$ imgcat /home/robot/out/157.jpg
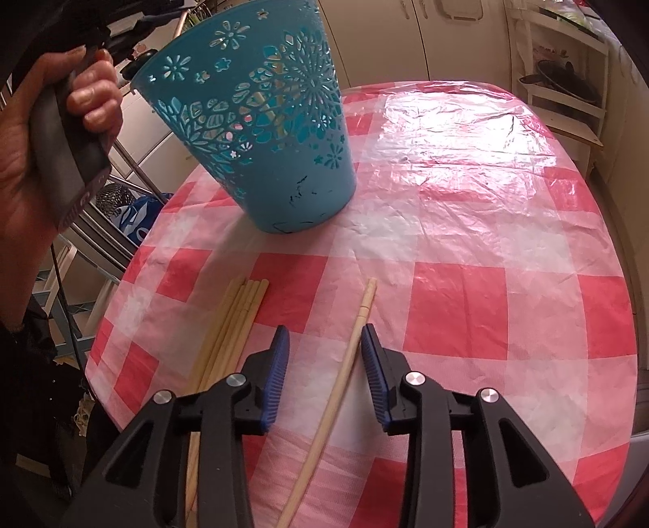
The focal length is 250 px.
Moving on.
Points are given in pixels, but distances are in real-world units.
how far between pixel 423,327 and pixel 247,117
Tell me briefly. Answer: It's about 0.142 m.
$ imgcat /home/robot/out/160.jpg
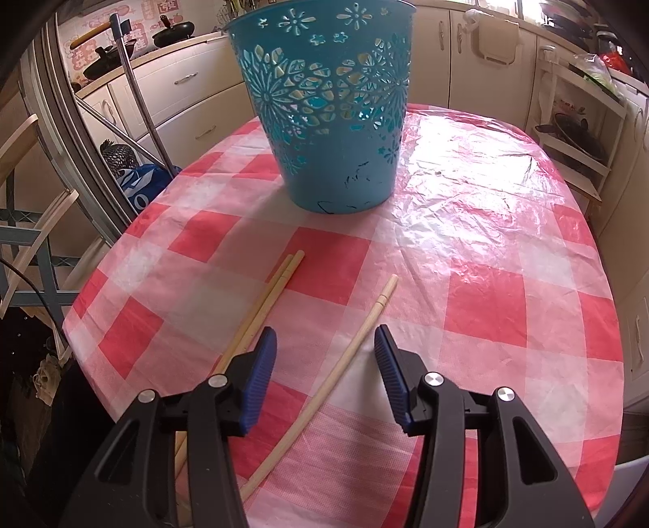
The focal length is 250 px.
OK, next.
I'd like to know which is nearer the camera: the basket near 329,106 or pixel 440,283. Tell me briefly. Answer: The basket near 329,106 is closer.
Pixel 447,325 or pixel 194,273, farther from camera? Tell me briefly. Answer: The farther one is pixel 194,273.
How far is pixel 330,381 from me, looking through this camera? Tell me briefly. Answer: The camera is 0.114 m from pixel 330,381.
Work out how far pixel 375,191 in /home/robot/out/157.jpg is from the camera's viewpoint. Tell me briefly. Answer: The depth is 0.188 m.
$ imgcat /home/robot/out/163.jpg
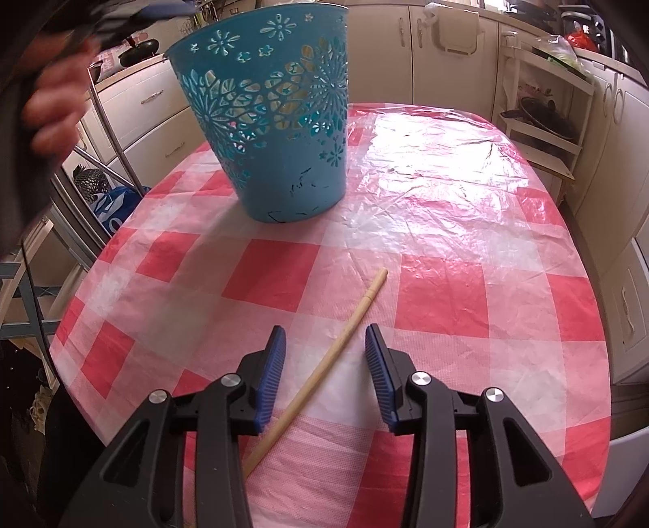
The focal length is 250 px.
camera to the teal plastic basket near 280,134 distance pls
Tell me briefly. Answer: Roughly 0.134 m.
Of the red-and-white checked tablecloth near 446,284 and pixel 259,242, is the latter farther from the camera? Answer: Yes
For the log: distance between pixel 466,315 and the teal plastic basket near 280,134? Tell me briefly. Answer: It comes to 0.154 m.
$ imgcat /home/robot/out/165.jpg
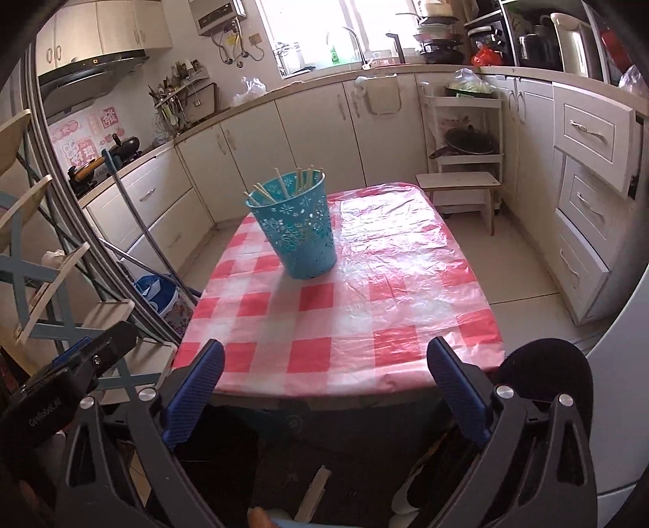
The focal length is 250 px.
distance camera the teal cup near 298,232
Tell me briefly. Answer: Around 0.372 m.
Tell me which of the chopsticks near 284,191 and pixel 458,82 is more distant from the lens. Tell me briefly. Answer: It's pixel 458,82.
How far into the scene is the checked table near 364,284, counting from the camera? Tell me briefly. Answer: 0.394 m from the camera.
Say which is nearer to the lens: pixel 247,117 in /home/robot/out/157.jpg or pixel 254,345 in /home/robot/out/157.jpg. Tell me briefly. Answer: Pixel 247,117 in /home/robot/out/157.jpg is closer.
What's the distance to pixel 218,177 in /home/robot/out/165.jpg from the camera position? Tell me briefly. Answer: The depth is 1.430 m.
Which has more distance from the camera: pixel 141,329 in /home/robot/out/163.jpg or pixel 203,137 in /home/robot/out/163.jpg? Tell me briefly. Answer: That's pixel 203,137 in /home/robot/out/163.jpg.
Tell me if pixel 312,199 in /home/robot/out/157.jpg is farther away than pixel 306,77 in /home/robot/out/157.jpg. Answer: Yes
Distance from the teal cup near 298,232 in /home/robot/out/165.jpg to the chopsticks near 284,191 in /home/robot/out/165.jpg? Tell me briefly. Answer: roughly 0.100 m
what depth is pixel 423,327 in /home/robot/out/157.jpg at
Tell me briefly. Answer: Looks like 0.120 m.
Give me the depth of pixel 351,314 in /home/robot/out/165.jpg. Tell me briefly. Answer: The camera is 0.356 m from pixel 351,314 in /home/robot/out/165.jpg.
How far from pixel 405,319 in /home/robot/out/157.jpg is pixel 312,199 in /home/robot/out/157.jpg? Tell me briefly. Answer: Estimated: 0.099 m.
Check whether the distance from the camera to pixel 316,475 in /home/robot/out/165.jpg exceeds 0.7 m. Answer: No
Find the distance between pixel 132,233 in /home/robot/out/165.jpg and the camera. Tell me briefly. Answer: Approximately 0.999 m.
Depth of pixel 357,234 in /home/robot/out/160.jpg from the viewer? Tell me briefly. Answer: The depth is 0.177 m.
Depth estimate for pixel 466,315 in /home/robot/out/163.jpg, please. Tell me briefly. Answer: Roughly 0.126 m from the viewpoint.
